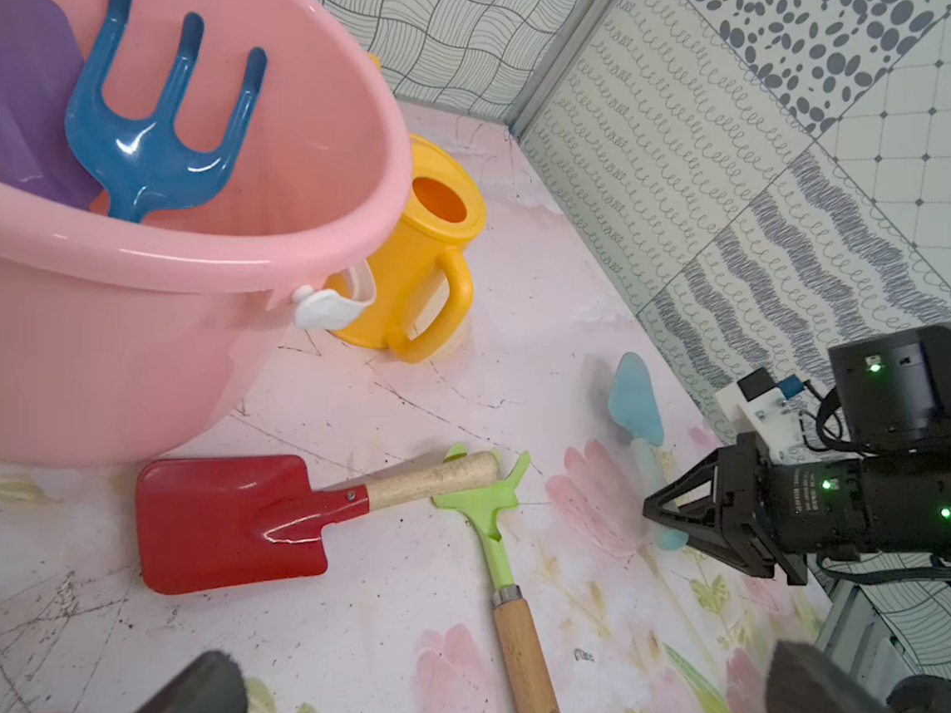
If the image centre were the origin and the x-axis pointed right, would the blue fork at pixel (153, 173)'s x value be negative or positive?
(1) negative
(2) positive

1

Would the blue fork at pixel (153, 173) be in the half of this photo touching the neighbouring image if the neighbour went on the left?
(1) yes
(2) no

1

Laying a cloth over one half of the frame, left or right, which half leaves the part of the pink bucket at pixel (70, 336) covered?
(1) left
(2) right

1

